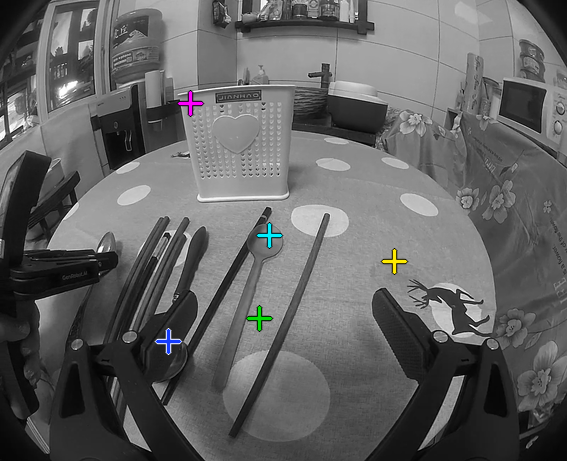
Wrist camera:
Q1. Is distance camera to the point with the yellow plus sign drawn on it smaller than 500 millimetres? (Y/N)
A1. Y

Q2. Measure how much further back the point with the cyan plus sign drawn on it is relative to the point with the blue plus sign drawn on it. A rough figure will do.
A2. 145 millimetres

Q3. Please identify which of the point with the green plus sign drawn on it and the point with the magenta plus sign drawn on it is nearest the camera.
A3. The point with the green plus sign drawn on it

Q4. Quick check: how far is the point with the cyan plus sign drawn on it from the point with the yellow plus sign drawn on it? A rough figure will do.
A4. 134 millimetres

